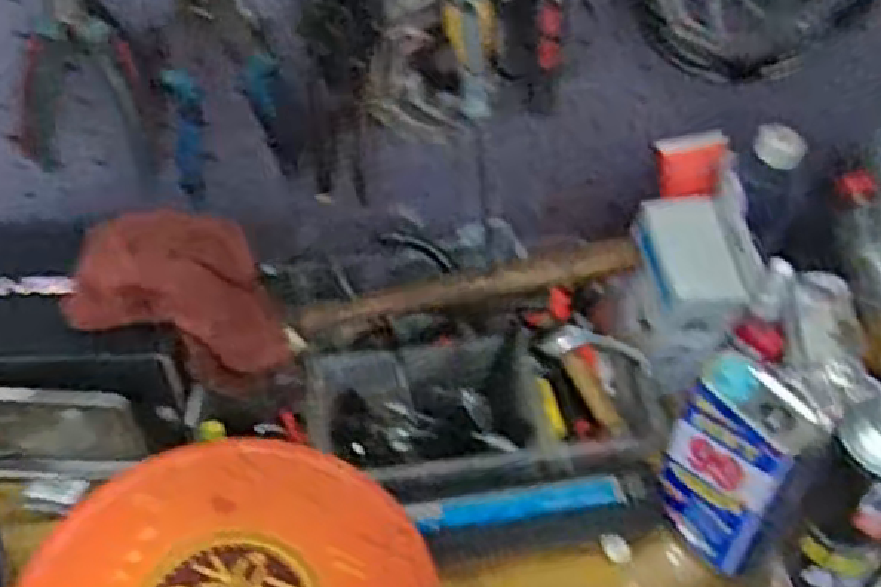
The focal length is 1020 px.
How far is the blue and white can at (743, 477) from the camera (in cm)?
75.7
